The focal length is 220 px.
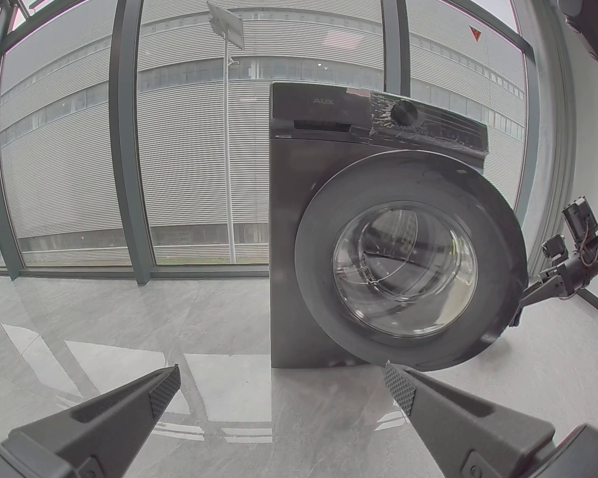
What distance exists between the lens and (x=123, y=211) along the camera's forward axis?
980 millimetres

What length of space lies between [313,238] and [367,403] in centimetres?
55.2

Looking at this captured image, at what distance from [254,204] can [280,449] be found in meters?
1.107

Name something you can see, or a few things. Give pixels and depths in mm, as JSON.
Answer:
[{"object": "washing machine", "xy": [304, 214], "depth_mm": 465}]

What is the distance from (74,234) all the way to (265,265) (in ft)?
4.547

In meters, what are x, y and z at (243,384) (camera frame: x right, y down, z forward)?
(-0.174, 0.477, 0.615)

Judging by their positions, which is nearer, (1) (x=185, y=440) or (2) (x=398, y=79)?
(1) (x=185, y=440)

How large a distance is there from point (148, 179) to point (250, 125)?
2.145 ft

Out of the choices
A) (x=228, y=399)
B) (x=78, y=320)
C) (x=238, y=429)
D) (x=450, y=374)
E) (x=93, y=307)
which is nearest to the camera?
(x=238, y=429)

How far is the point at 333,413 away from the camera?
54.0 centimetres

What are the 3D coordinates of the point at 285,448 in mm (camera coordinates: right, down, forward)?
(-22, 548, 428)

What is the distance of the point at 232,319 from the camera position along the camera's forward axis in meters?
0.923

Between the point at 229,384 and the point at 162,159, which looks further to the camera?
the point at 162,159

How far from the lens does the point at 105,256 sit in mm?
1162

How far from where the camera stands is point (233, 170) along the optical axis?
44.94 inches

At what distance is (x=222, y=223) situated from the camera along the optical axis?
1230 mm

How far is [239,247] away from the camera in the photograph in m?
1.293

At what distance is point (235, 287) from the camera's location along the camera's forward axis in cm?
118.6
